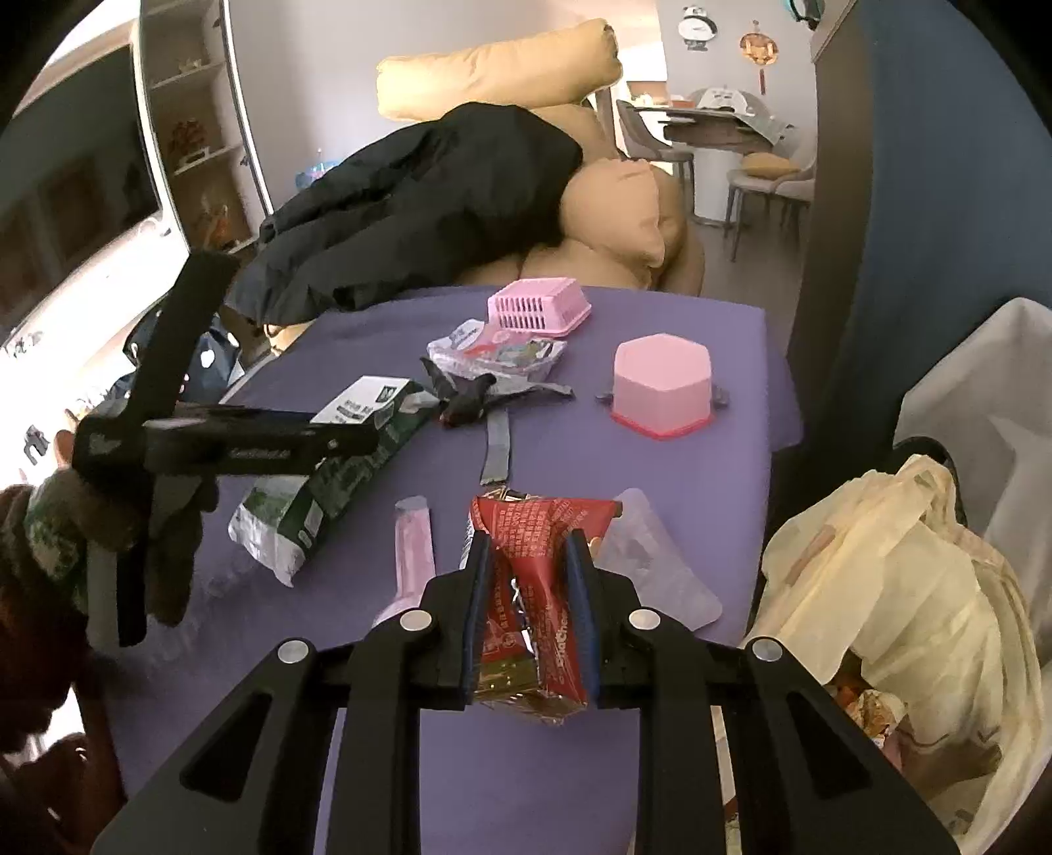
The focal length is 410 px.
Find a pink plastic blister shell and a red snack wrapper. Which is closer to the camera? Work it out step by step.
Pink plastic blister shell: pixel (546, 307), depth ~ 31.6 cm
Red snack wrapper: pixel (531, 529), depth ~ 11.8 cm
Comparison: 11.8 < 31.6
Closer: red snack wrapper
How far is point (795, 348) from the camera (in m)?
0.604
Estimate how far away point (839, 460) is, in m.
0.348
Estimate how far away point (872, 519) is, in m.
0.131
